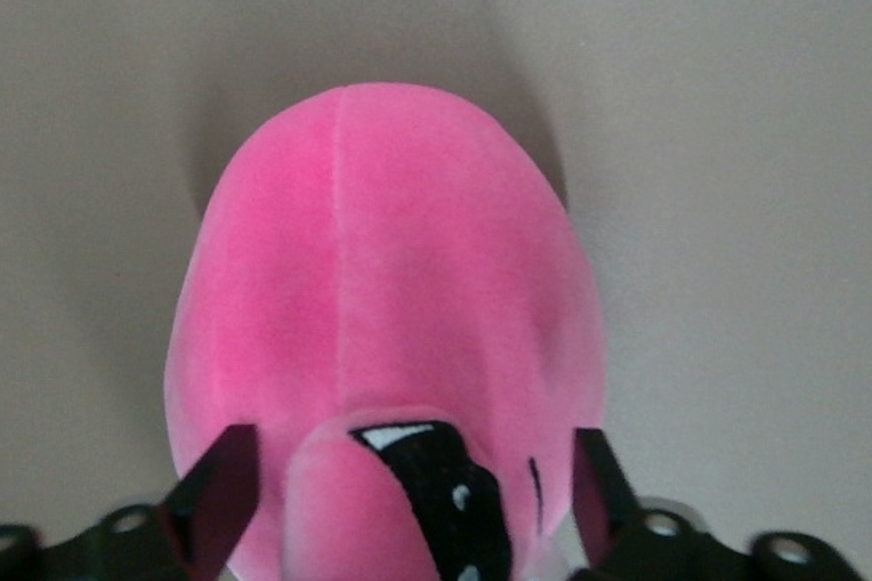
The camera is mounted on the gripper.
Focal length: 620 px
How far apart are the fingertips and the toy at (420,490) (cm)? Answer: It's 4 centimeters.
